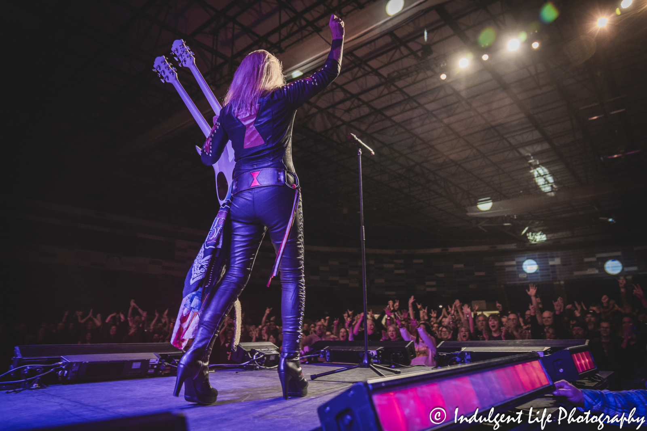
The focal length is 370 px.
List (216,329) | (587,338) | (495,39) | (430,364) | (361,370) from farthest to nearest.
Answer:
(495,39), (587,338), (430,364), (361,370), (216,329)

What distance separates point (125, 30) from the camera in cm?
722

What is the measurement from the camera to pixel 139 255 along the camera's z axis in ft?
44.1

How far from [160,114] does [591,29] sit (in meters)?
9.85

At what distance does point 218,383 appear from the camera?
2094 mm

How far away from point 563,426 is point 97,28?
354 inches

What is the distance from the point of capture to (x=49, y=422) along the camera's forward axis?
1.28 m

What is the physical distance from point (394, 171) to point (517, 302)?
33.1 feet

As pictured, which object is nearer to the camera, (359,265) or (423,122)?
(423,122)

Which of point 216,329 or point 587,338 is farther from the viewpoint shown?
point 587,338

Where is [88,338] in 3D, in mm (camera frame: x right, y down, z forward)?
(-5219, 2733, 8148)

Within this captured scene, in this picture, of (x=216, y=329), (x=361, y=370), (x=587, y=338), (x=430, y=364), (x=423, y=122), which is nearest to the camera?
(x=216, y=329)

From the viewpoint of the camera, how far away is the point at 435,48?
843 cm

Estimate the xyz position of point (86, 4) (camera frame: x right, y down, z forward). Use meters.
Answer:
(-4.29, -3.83, 6.64)

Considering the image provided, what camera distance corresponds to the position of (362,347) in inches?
124

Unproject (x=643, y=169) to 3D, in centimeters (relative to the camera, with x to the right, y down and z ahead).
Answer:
(1138, -166, 1305)

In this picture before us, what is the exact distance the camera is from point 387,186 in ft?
47.7

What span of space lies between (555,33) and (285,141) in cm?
886

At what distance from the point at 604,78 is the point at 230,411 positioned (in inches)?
437

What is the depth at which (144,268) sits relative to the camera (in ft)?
43.9

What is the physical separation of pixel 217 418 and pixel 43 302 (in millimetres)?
12435

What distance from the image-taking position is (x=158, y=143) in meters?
8.91

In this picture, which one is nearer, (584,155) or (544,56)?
(544,56)
